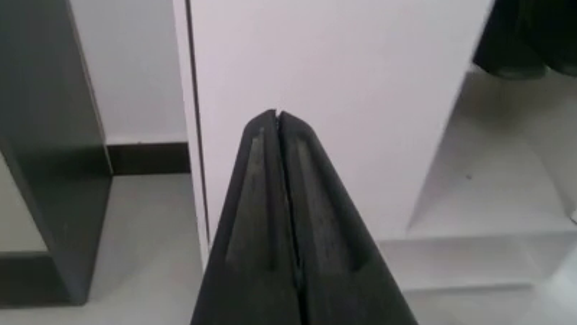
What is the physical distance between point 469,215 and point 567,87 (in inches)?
8.64

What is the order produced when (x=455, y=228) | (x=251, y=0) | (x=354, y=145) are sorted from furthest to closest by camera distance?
(x=455, y=228) > (x=354, y=145) > (x=251, y=0)

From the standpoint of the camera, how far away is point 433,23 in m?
0.41

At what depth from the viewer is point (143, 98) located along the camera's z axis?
755 mm

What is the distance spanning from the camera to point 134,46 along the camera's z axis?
2.260ft

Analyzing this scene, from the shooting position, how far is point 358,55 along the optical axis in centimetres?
42.3

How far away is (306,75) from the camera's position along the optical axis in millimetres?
430

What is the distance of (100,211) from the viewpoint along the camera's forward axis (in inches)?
29.90

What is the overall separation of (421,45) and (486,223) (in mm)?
331

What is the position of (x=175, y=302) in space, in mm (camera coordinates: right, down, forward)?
(-166, 205, 685)

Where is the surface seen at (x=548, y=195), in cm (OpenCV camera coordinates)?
(35.8, 4.5, 69.3)

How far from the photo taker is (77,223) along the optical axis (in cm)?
64.5

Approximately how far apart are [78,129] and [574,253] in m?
0.74

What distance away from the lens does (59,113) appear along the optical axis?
1.939 ft

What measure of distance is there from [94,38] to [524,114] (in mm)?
669

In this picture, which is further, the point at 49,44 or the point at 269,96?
the point at 49,44

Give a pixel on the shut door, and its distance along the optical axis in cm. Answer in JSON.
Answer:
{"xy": [358, 12], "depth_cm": 39.3}

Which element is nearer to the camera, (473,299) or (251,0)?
(251,0)
